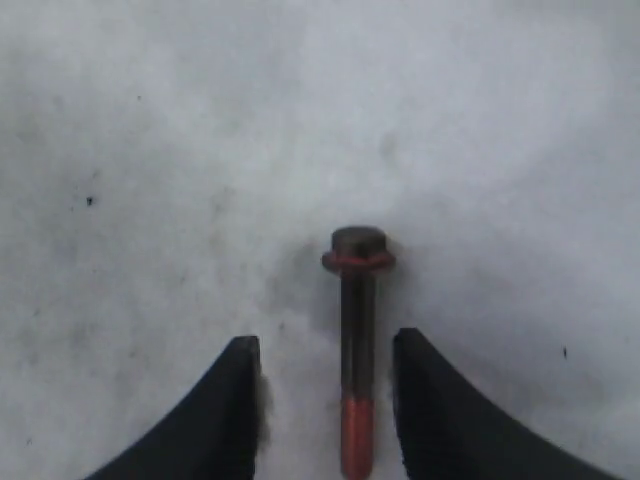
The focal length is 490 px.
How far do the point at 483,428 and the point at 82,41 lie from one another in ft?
0.477

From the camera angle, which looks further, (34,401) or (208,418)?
(34,401)

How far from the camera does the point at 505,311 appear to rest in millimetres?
145

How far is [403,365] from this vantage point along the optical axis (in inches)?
4.13

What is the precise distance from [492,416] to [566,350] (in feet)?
0.258

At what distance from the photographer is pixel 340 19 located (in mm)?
136

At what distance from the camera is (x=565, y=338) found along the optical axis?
14.4cm

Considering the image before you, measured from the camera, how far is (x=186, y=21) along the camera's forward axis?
0.141m

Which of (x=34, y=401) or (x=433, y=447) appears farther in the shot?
(x=34, y=401)

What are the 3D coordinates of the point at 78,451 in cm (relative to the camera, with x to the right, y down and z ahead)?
(-8.3, 7.9, 16.9)

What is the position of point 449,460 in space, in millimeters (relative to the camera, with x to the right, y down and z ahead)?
(20, 38, 77)

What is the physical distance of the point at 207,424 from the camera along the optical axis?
0.079 metres

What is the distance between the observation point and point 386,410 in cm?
14.9

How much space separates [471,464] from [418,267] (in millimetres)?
80

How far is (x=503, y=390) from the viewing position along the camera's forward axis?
14.9 cm

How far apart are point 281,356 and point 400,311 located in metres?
0.041

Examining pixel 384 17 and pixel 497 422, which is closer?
pixel 497 422

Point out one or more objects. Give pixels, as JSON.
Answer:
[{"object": "dark flanged hex-head bolt", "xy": [358, 300]}]
